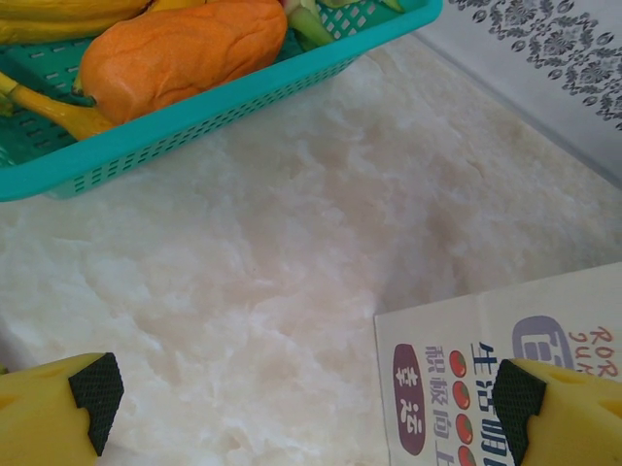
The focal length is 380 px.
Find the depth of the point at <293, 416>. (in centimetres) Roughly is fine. 26 cm
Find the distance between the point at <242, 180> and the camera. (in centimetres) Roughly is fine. 30 cm
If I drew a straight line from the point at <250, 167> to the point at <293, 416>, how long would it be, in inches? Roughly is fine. 7 in
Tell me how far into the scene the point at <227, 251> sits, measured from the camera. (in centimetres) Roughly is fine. 28 cm
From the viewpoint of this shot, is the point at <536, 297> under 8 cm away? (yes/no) no
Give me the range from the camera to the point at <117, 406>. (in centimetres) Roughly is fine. 9 cm
